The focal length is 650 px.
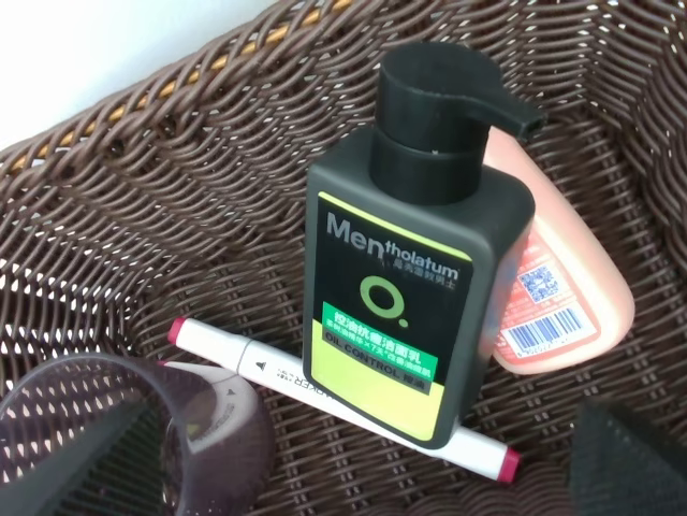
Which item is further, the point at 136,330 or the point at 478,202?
the point at 136,330

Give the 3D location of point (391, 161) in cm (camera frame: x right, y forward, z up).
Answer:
(1.1, 17.7, 2.7)

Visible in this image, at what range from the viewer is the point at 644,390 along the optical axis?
24.9 centimetres

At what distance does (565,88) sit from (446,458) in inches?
6.01

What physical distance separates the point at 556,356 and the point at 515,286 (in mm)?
28

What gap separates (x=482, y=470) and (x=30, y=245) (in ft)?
0.65

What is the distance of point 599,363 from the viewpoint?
25.3cm

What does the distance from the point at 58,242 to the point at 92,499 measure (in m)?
0.20

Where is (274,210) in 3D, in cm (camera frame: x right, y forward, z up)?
(-3.3, 28.6, 2.3)

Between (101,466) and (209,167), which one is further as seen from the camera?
(209,167)

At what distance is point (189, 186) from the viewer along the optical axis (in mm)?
260

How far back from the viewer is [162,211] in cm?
27.1

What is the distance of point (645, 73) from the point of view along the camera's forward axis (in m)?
0.23

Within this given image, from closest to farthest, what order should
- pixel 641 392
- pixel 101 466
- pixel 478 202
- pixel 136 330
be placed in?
pixel 101 466 → pixel 478 202 → pixel 641 392 → pixel 136 330

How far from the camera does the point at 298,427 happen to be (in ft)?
0.93

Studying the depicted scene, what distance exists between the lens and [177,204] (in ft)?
0.88

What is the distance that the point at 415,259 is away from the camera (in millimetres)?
189
